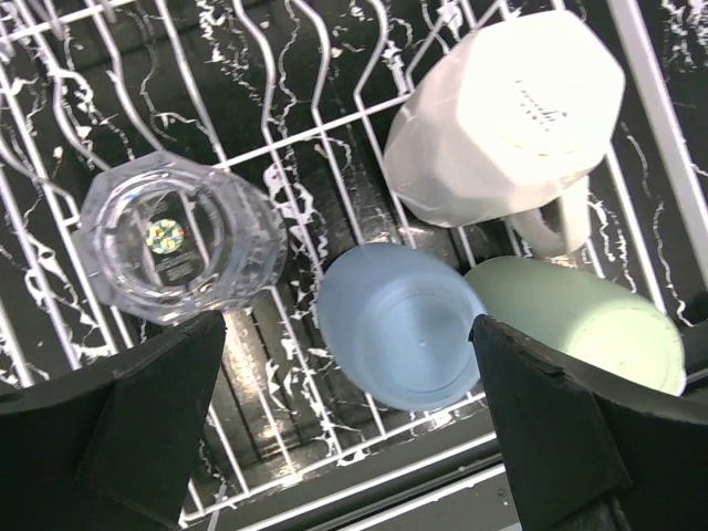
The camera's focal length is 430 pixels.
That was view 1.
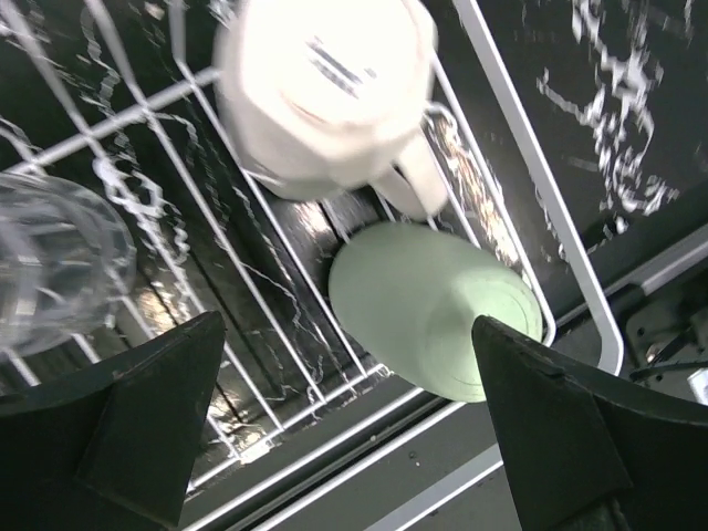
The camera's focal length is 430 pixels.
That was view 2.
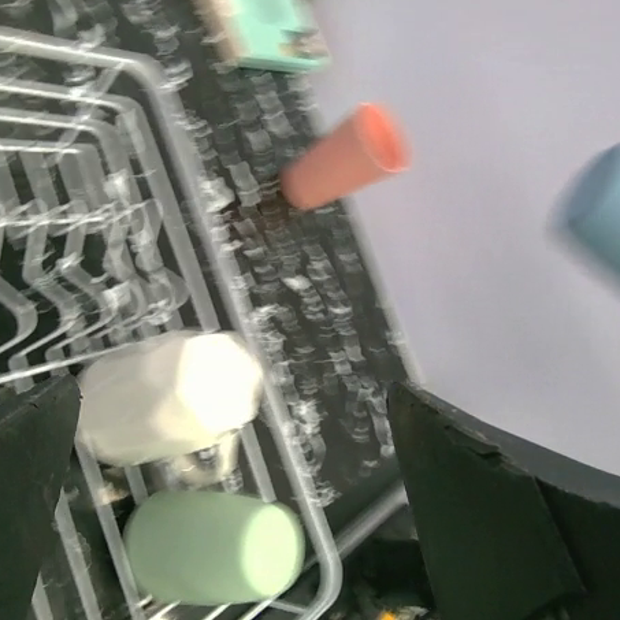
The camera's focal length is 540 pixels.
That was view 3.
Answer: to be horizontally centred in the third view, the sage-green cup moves right.
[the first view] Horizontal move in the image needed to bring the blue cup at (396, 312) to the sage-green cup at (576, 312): right.
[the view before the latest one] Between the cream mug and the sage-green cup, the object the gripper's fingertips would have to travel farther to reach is the cream mug.
